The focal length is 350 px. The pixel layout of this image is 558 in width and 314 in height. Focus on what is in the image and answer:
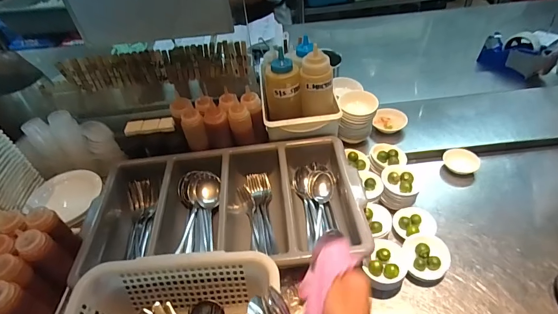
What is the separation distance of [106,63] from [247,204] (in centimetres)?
42.2

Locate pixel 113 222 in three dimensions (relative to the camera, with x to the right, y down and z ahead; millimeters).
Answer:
(-328, 130, 684)

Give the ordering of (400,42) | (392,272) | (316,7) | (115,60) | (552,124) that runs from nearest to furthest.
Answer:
(392,272), (115,60), (552,124), (316,7), (400,42)

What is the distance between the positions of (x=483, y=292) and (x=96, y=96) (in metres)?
0.851

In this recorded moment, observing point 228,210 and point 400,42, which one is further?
point 400,42

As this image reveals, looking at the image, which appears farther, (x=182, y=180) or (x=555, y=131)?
(x=555, y=131)

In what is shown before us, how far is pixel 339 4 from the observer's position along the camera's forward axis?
2279mm

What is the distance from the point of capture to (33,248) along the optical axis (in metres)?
0.546

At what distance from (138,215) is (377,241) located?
1.600 feet

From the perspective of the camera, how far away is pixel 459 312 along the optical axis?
0.556m

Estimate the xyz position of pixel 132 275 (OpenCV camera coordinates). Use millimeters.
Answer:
(-227, 185, 537)

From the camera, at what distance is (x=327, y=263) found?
0.418 meters

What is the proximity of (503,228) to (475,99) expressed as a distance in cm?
40.0

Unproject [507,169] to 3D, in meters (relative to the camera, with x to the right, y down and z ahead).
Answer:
(0.491, 0.026, 0.741)

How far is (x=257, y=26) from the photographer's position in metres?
1.297

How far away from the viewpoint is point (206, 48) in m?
0.718

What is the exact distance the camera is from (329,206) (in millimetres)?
703

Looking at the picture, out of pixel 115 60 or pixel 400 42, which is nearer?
pixel 115 60

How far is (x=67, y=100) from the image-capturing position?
772 mm

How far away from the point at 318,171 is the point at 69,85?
567 mm

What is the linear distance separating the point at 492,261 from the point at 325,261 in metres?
0.373

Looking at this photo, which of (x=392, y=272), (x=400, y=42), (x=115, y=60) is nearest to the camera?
(x=392, y=272)

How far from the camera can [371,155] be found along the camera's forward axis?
733 millimetres
